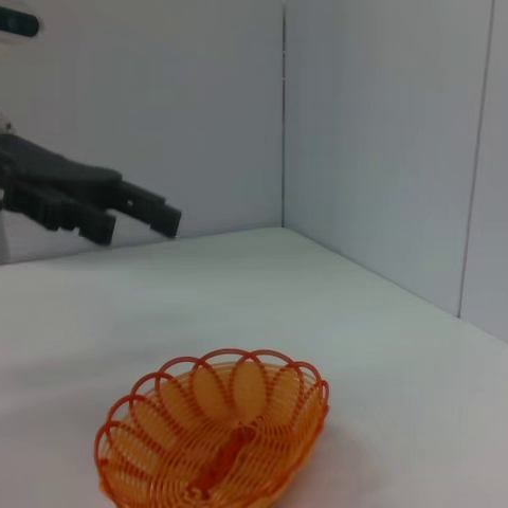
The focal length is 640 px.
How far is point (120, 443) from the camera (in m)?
0.401
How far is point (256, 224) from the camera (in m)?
0.965
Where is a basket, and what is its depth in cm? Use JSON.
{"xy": [220, 434], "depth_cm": 42.8}
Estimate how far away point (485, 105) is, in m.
0.570
